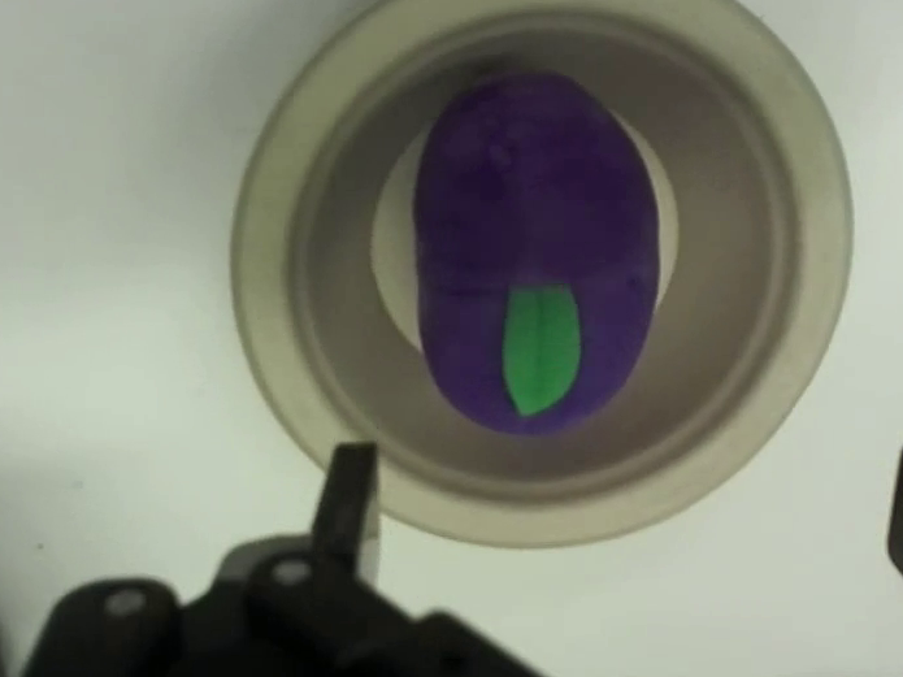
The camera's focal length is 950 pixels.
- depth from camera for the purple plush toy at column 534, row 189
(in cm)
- Looks like 20.2 cm.
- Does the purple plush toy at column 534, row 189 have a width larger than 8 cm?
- No.
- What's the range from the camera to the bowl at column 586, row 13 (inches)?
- 8.7 in.
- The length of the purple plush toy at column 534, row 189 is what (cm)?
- Estimated 8.4 cm.
